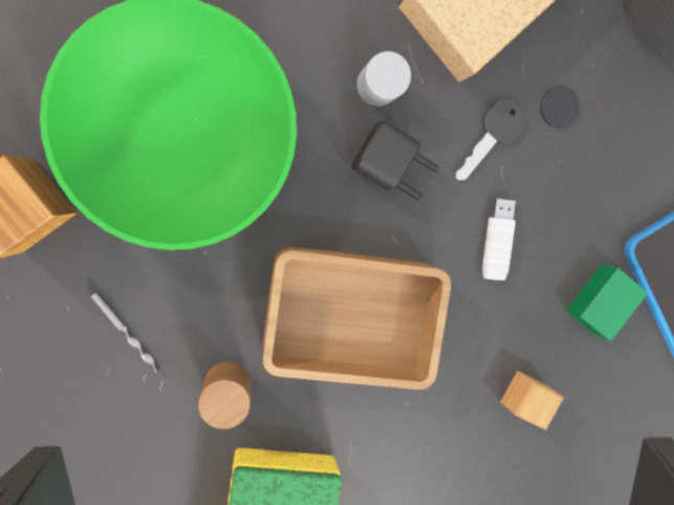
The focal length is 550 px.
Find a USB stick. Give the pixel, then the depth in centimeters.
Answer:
(499,240), 33.9 centimeters

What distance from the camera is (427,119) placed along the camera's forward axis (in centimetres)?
33.2

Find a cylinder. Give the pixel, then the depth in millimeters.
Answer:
(225, 396), 300 millimeters

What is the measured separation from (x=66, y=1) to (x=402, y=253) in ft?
0.78

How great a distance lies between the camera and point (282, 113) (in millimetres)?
295

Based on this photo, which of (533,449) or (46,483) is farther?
(533,449)

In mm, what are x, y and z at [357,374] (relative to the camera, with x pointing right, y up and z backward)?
(12, -71, -319)

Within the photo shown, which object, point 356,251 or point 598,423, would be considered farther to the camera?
point 598,423

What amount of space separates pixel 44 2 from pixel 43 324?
0.18 metres

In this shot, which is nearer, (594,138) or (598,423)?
(594,138)

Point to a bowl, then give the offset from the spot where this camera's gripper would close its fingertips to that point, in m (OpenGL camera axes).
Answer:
[167, 123], offset (-0.097, 0.115, -0.204)

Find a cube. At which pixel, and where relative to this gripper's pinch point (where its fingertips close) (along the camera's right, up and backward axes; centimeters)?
[8, 206], offset (-16.5, 6.5, -16.6)

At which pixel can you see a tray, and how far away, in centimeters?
[355,319], 33.6 centimeters

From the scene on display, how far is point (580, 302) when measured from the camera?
1.153 feet

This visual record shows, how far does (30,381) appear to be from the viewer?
1.035 ft

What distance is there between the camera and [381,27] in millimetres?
322

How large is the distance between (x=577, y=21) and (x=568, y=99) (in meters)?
0.05

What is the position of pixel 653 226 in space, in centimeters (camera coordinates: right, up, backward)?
(20.3, 1.7, -35.6)

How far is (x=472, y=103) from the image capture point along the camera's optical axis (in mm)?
335

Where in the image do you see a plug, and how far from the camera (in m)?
(390, 158), 0.305 m

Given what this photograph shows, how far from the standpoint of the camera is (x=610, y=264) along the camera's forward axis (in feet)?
1.18

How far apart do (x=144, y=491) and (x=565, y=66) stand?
36.7cm

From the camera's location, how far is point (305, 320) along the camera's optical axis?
33.2 centimetres
